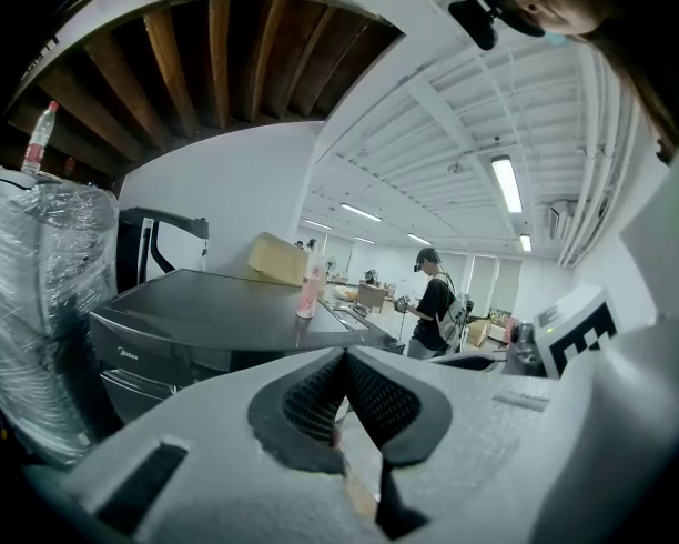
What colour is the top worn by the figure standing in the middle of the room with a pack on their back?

The top is black.

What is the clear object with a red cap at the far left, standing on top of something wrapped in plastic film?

A plastic bottle

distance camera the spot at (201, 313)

Depth: 1.0 ft.

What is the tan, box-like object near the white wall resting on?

It is resting on the dark appliance with the Midea logo.

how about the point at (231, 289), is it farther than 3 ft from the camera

No.

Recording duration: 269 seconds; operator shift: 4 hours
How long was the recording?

269 seconds

